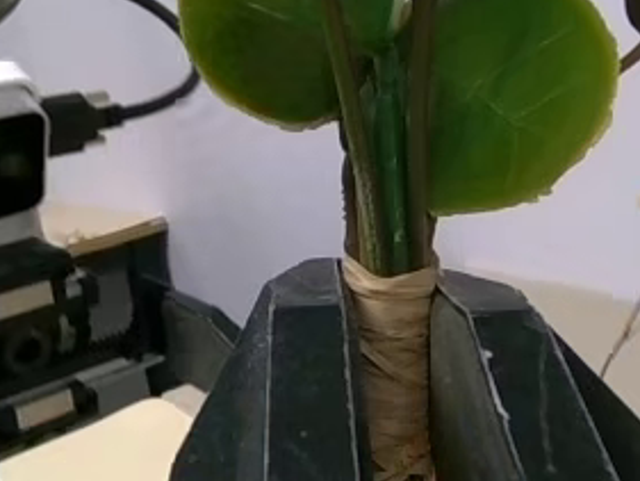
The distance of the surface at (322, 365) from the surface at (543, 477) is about 21 millimetres.
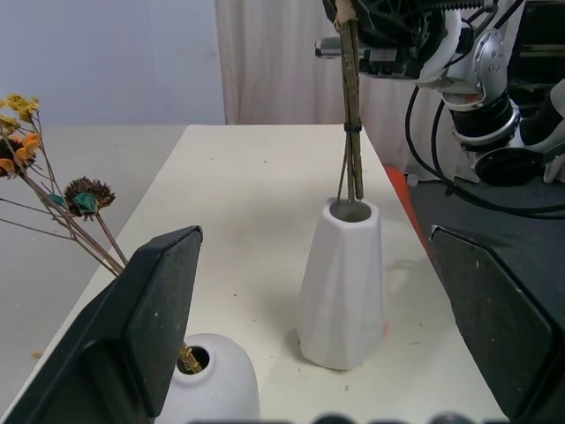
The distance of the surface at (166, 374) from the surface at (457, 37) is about 278 millimetres.
